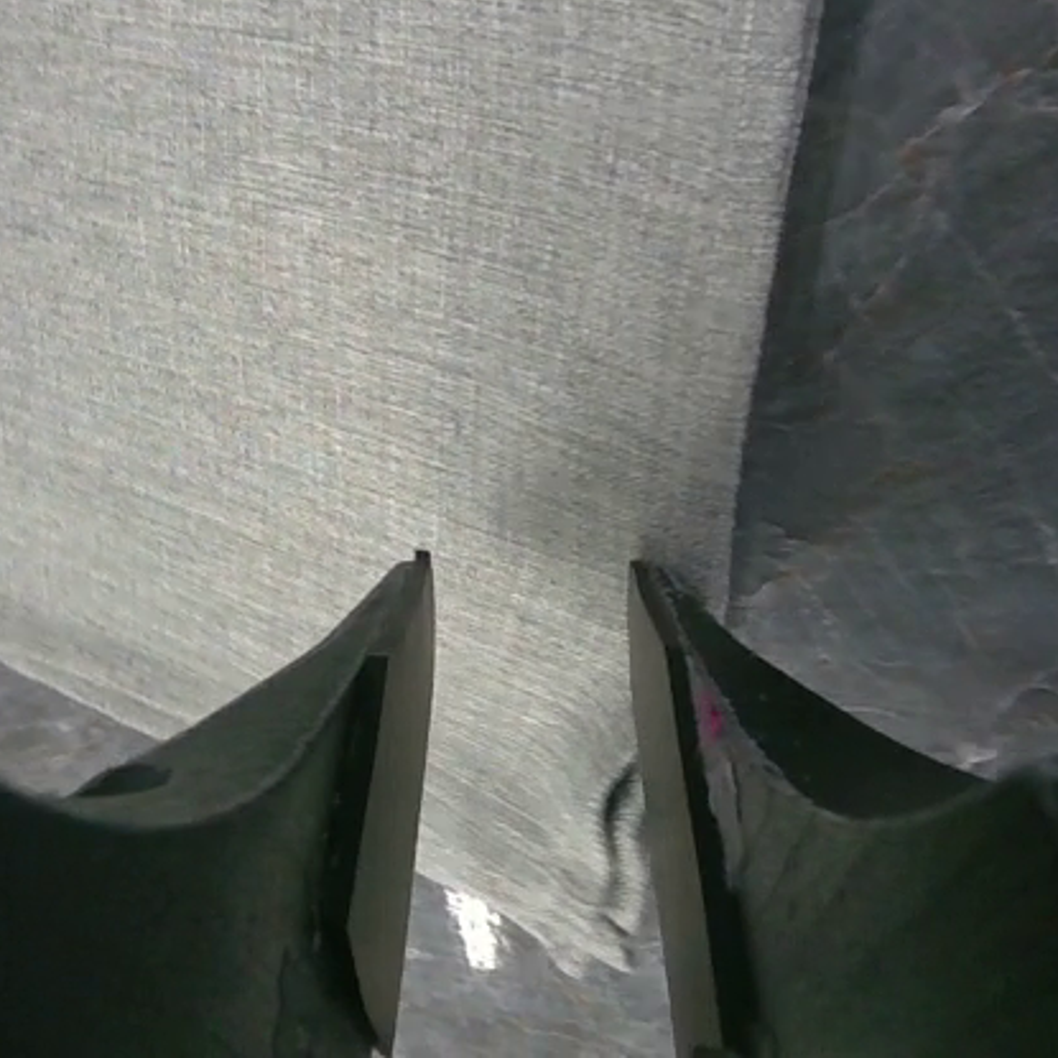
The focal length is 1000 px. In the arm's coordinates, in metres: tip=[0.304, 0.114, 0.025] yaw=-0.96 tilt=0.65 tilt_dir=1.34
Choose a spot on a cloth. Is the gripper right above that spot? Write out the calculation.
Cloth: pixel (246, 217)
Where the gripper would land: (568, 550)
Offset right in the image ≈ -0.055 m
Offset up in the image ≈ 0.048 m
Image right, in the arm's axes = (cos(yaw), sin(yaw)) = (cos(-0.96), sin(-0.96)) = (0.574, -0.819)
Image up, in the arm's axes = (-sin(yaw), cos(yaw)) = (0.819, 0.574)
Move = offset right * image right + offset up * image up = -0.055 * (0.574, -0.819) + 0.048 * (0.819, 0.574) = (0.008, 0.073) m
Goal = tip + move = (0.304, 0.114) + (0.008, 0.073) = (0.312, 0.187) m
Length of the move = sqrt(0.008^2 + 0.073^2) = 0.073 m
Lined up (within 0.02 m)? 0.073 >= 0.02, so no
